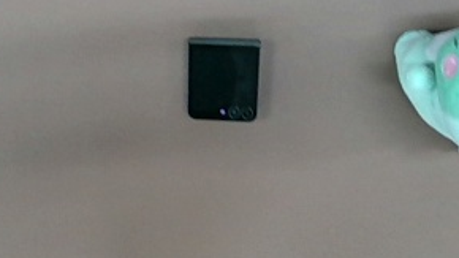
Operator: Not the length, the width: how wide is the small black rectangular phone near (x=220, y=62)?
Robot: Approximately 7.0 cm.
